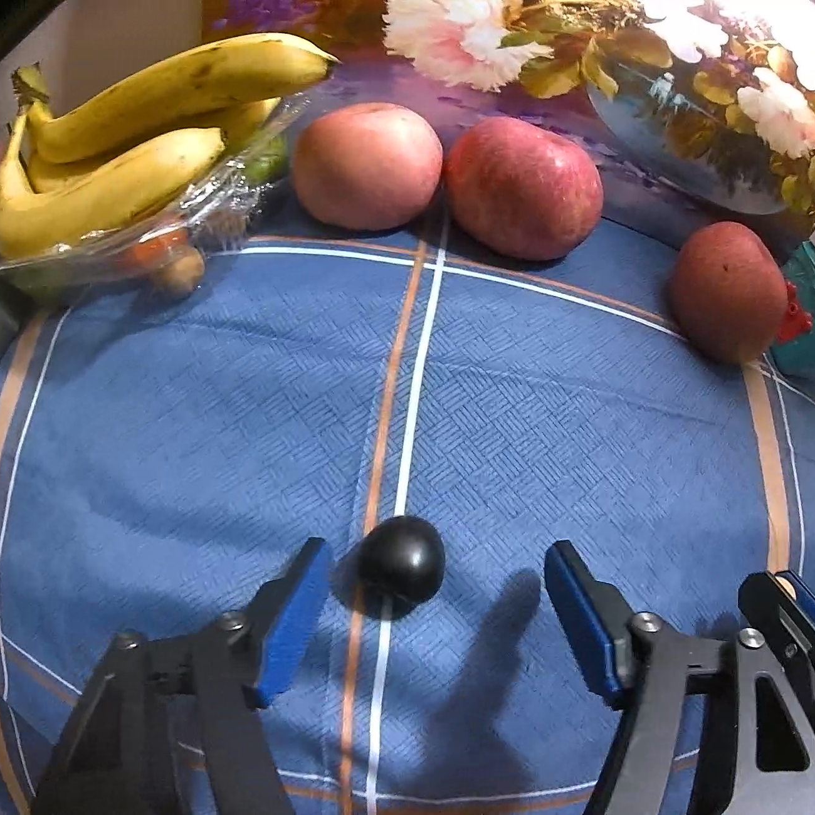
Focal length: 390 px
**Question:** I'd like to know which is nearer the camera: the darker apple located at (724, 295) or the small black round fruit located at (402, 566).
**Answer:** The small black round fruit is closer to the camera.

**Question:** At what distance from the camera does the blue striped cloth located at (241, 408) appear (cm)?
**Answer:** Roughly 13.3 cm.

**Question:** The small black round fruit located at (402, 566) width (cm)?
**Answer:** I'd put it at 2.7 cm.

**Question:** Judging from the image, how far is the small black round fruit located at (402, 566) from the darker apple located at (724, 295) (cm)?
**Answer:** 19.2 cm

